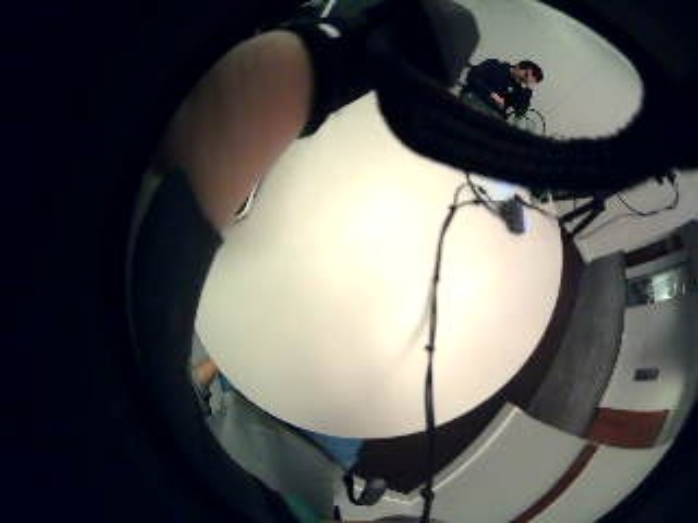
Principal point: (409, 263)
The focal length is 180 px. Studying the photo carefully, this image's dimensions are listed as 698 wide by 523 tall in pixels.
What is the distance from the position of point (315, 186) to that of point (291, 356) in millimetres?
323

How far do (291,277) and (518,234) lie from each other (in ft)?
1.590

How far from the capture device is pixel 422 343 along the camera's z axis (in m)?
0.279

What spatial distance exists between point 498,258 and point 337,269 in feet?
1.050

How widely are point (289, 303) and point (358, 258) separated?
141 mm

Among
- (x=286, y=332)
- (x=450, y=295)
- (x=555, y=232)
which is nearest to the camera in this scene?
(x=286, y=332)

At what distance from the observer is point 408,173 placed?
37.0 cm

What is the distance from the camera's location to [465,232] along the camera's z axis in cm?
35.4

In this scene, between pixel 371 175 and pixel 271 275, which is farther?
pixel 371 175

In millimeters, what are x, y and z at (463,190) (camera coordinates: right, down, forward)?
(128, -172, 387)

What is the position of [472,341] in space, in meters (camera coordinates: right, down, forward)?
(0.117, 0.144, 0.299)

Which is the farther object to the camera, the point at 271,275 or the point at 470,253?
the point at 470,253

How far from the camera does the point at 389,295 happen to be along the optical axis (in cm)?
29.0

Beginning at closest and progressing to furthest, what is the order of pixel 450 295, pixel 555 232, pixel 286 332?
pixel 286 332 → pixel 450 295 → pixel 555 232

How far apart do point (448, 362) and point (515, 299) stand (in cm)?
19.8

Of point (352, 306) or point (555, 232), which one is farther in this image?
point (555, 232)

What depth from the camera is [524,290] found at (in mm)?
350

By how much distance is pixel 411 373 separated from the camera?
0.261 metres

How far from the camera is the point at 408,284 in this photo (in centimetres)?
30.2

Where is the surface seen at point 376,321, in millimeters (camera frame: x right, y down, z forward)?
(-53, 92, 273)

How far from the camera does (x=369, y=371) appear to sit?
0.819ft

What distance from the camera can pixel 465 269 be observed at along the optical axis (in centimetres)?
33.3

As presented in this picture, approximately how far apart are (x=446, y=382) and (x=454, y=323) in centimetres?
11.1
